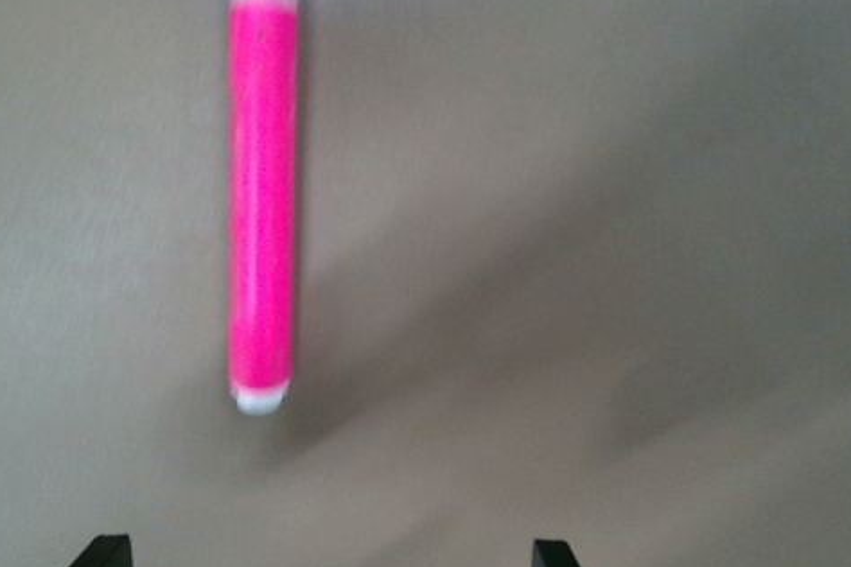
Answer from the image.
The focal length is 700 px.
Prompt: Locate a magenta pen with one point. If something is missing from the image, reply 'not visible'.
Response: (x=263, y=158)

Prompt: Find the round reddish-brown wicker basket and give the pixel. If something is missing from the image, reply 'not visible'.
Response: not visible

